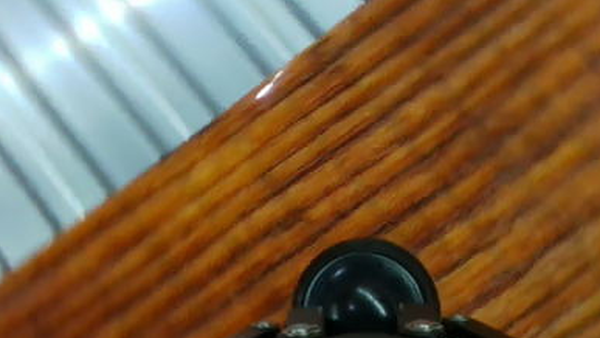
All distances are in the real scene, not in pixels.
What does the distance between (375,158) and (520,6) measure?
0.13 metres

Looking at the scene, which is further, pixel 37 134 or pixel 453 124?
pixel 37 134

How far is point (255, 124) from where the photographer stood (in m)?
0.44

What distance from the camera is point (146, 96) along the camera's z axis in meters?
0.45

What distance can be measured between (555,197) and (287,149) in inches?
6.46

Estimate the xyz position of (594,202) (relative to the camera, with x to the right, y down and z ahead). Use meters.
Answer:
(0.174, 0.020, 0.402)

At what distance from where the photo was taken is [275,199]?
43.0cm

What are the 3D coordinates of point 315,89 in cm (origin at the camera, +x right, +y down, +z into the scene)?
(1.0, -4.9, 43.3)

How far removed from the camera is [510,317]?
1.322ft

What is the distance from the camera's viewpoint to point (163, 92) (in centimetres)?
44.8

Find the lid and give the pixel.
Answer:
[363,289]

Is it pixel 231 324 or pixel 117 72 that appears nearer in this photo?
pixel 231 324

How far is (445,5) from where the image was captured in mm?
426

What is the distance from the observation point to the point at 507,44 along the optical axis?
41.8 cm

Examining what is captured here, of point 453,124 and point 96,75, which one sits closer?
point 453,124

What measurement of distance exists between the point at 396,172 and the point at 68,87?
213 millimetres

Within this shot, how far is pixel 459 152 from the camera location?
1.366 feet

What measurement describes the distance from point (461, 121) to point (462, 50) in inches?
1.76
